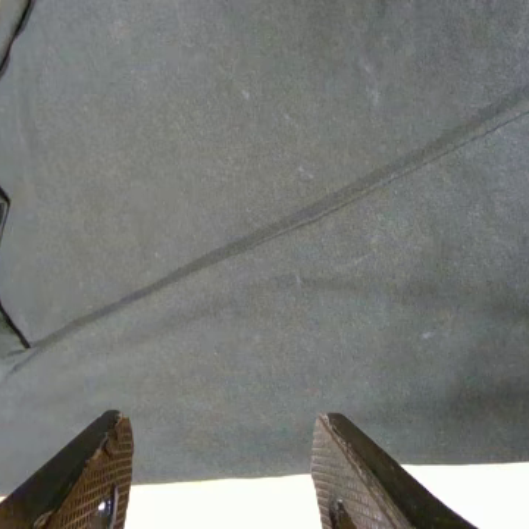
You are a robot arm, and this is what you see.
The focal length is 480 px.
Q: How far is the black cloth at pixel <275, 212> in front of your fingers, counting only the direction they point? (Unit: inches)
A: 6.0in
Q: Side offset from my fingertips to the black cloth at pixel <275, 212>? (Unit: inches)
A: Right 1.0in
